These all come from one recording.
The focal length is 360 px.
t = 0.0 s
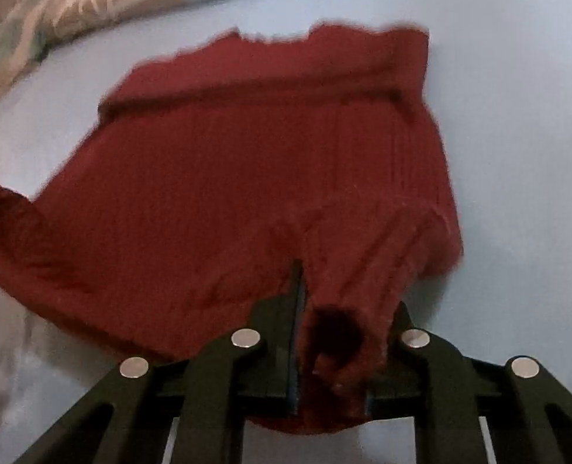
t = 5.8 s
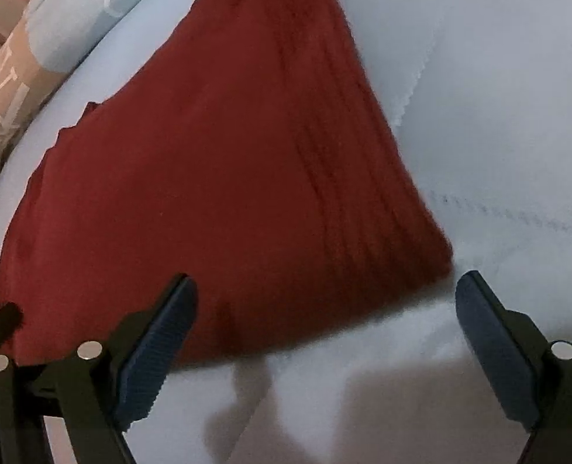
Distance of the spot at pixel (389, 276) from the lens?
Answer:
Depth: 11.6 cm.
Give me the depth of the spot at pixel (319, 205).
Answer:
About 12.8 cm from the camera.
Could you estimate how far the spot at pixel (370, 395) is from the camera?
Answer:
It's roughly 11.9 cm from the lens.
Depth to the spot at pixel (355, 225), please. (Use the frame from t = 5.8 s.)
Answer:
Estimated at 11.9 cm.
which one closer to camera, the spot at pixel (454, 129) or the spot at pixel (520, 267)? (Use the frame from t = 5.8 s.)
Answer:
The spot at pixel (520, 267) is nearer the lens.
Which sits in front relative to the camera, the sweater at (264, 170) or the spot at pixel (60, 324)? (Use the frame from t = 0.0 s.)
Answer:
The spot at pixel (60, 324) is closer.
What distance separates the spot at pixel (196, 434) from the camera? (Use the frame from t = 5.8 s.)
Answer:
That's 15.6 cm.
